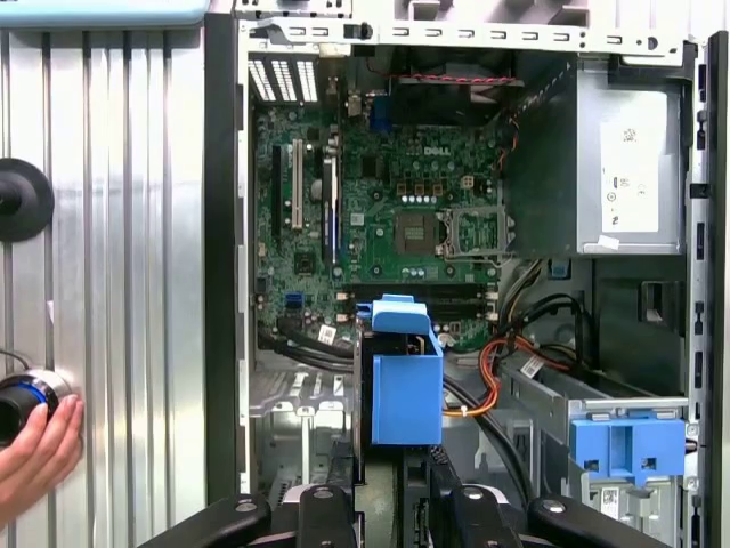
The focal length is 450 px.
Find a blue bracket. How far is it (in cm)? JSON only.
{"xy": [406, 381], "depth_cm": 13.5}
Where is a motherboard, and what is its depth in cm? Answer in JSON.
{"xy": [368, 214], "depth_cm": 45.3}
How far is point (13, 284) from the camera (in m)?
0.450
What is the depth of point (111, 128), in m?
0.455
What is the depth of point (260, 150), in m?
0.445
